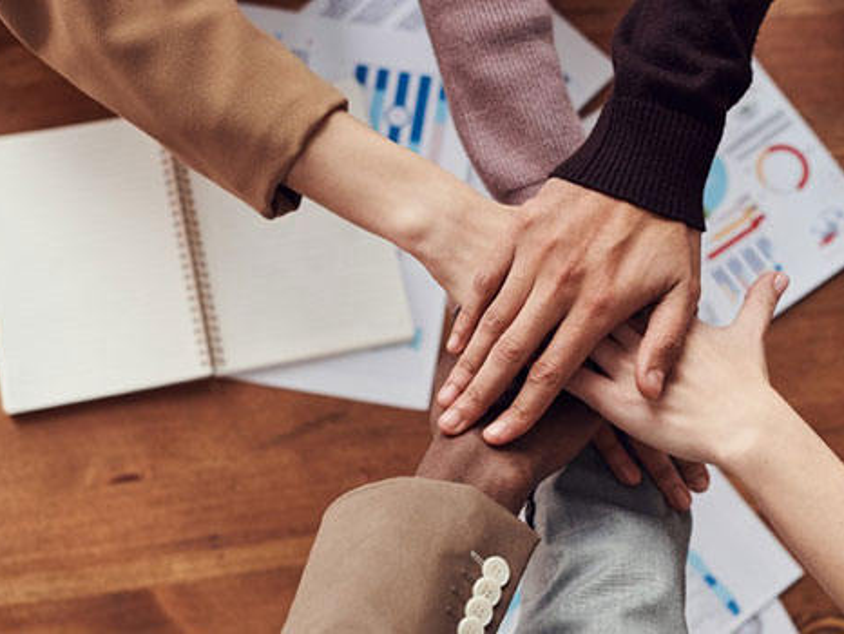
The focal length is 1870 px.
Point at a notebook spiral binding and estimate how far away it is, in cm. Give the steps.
Pixel: (192, 259)
Edges: (167, 151), (214, 368)
Apparent span = sqrt((214 - 167)^2 + (368 - 151)^2) = 222 px
Actual span: about 15.8 cm
Depth = focal length * actual span / apparent span = 1870 * 15.8 / 222 = 133.1 cm
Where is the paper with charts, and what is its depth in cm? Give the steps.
Pixel: (777, 207)
Edges: (765, 69), (777, 314)
Apparent span = sqrt((777 - 765)^2 + (314 - 69)^2) = 245 px
Actual span: about 17.7 cm
Depth = focal length * actual span / apparent span = 1870 * 17.7 / 245 = 135.1 cm
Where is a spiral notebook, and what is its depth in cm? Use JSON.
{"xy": [158, 272], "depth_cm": 132.2}
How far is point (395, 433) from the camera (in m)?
1.320
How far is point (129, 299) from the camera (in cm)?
131.8
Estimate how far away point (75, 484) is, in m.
1.303
